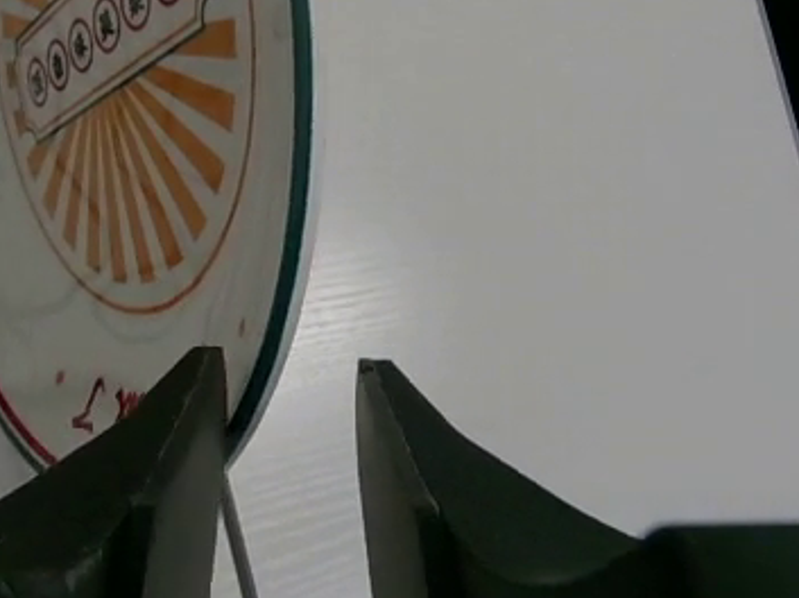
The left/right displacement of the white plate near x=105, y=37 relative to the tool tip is 1.4 inches to the left.
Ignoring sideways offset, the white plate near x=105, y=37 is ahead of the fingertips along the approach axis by 2.8 inches.
